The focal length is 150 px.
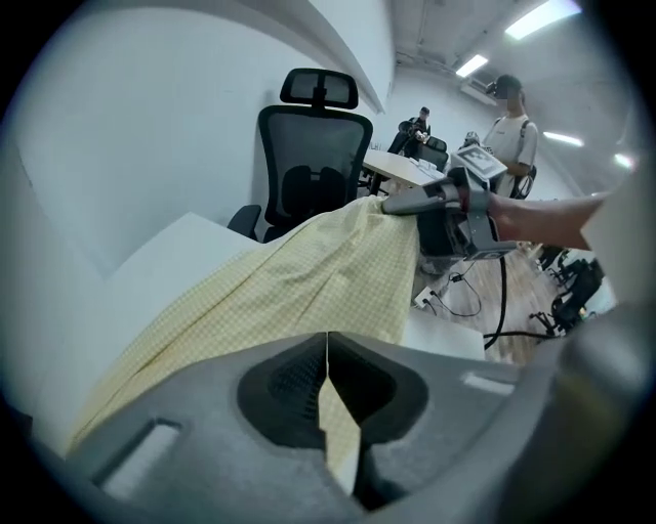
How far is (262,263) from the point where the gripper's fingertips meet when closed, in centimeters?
13.3

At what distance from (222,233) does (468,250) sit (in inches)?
14.76

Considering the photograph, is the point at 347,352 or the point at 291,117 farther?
the point at 291,117

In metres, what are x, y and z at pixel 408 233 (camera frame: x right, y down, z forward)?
(0.107, -0.031, 0.190)

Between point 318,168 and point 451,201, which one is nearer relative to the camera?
point 451,201

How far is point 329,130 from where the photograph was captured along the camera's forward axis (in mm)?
598

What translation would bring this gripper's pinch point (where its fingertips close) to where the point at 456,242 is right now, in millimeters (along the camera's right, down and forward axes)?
(169, -74, 66)

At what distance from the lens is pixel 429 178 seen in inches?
35.05

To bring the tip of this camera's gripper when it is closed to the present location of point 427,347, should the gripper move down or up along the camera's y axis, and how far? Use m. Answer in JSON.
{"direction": "down", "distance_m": 0.057}

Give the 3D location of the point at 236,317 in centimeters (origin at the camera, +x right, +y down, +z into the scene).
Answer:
(-9.6, 6.4, 14.3)

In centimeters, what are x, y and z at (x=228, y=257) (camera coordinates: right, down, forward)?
(-14.7, 0.0, 20.6)

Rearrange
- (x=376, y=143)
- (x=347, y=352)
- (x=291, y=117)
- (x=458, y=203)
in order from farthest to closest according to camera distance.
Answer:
(x=376, y=143) > (x=291, y=117) > (x=458, y=203) > (x=347, y=352)

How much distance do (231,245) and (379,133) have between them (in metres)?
3.670

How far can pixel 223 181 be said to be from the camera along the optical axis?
1.705 feet

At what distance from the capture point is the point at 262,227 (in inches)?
32.00

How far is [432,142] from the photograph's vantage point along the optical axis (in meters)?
1.815

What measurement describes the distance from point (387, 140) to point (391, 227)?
3.648 metres

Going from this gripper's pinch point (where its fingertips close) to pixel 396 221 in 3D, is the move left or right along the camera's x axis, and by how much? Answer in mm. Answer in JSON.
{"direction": "right", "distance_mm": 84}

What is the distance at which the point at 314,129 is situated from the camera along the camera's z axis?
586 mm

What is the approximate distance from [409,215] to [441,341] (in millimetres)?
174

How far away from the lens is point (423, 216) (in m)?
0.189

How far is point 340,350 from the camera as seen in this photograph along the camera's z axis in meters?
0.092

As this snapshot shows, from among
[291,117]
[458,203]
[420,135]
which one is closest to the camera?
[458,203]

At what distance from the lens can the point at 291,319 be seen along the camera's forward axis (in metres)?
0.150

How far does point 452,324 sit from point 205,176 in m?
0.774

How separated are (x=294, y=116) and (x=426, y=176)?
923 millimetres

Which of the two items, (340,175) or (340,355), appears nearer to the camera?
(340,355)
